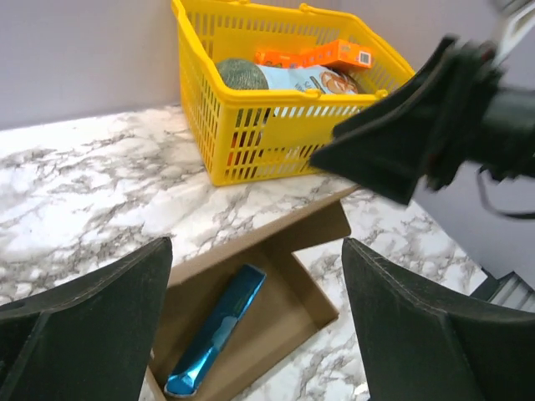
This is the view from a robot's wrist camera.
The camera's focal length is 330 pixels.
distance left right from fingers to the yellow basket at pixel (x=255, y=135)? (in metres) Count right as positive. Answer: -0.017
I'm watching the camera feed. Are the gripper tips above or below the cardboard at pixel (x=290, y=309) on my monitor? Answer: above
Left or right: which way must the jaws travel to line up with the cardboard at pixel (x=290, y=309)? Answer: right
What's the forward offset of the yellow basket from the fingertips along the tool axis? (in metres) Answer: 0.358
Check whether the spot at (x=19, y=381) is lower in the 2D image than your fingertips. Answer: yes
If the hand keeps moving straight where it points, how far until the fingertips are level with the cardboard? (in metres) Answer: 0.130
